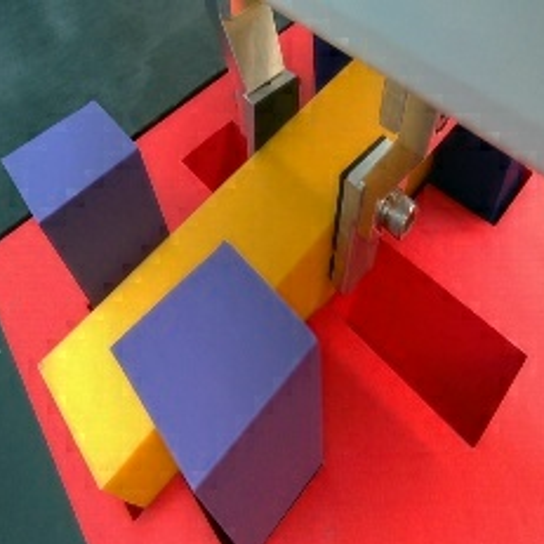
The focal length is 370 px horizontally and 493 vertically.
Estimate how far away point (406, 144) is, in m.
0.100
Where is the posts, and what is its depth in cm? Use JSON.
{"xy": [227, 377], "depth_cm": 6.9}
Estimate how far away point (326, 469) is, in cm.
11.3
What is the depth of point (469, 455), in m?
0.111
